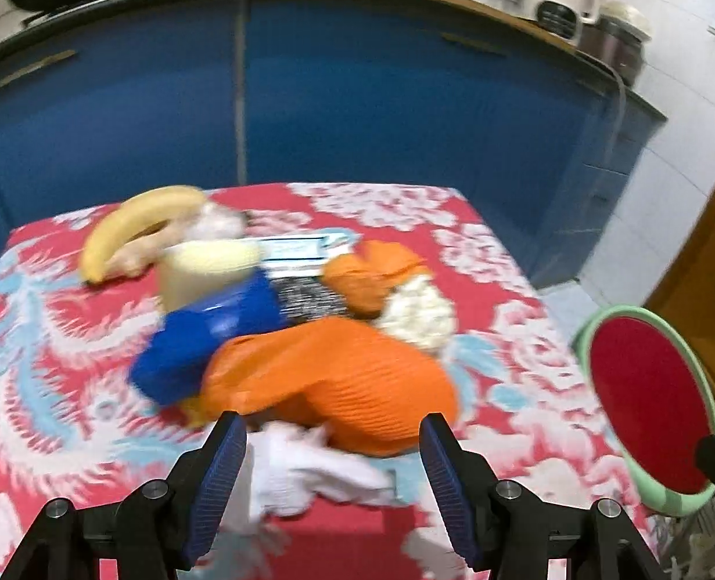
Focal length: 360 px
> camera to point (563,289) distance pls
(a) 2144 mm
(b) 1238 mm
(b) 1238 mm
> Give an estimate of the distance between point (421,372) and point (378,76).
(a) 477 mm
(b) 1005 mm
(a) 477 mm
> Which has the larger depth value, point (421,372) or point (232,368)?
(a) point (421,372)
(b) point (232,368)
(a) point (421,372)
